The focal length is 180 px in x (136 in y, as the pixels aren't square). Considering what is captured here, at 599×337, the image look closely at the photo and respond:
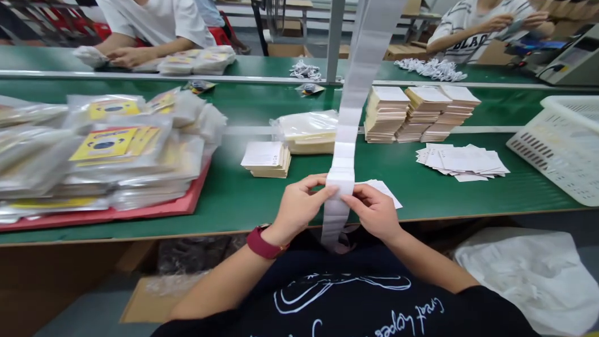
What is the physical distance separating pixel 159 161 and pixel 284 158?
20.8cm

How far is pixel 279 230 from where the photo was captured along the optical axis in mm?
235

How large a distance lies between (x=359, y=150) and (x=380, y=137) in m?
0.074

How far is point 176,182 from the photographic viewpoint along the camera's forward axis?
1.114ft

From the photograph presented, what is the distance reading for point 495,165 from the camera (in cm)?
38.4

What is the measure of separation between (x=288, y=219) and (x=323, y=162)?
0.828 ft

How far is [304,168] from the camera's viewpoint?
0.436 meters

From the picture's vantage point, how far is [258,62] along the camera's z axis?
1.238 metres

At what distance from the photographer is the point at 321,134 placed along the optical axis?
0.403 meters

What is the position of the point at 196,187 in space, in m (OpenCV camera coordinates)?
(-0.192, 0.050, 0.371)

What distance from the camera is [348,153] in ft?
1.167

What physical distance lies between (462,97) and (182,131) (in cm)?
62.9

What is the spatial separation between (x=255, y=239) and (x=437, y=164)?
1.512 ft

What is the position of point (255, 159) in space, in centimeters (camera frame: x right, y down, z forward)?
(-8.5, -2.3, 38.2)

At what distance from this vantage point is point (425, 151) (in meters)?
0.451

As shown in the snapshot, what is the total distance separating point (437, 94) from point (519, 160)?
358 mm

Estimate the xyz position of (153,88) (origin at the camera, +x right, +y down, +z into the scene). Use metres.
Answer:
(-0.626, -0.460, 0.926)

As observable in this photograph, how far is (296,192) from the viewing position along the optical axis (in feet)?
0.823
